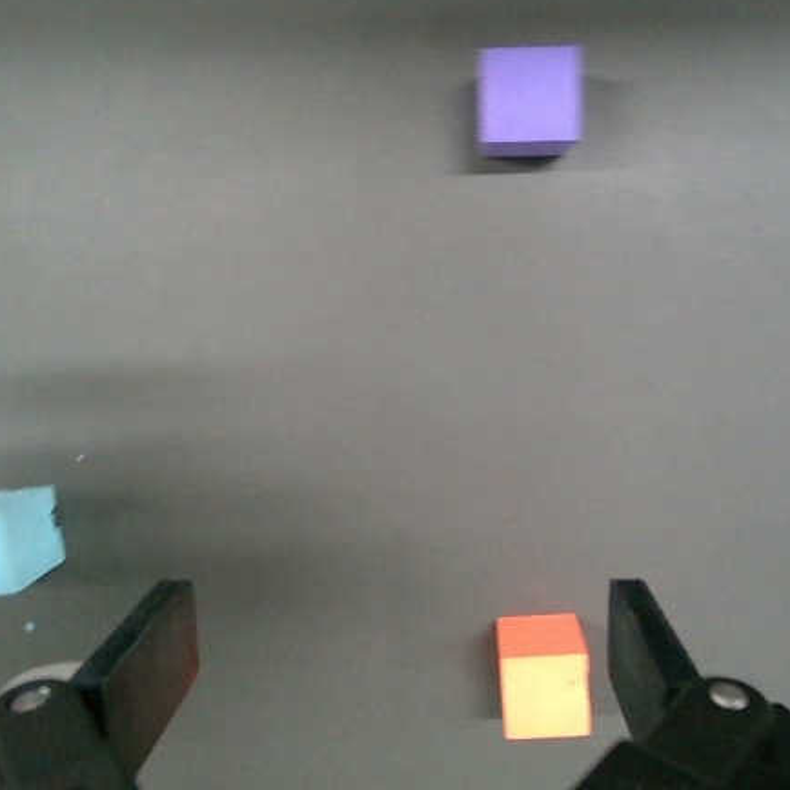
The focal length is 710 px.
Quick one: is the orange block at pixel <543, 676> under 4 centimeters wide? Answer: no
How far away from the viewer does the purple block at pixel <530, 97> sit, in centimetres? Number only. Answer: 45.9
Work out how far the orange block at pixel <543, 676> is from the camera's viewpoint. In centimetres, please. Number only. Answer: 50.6
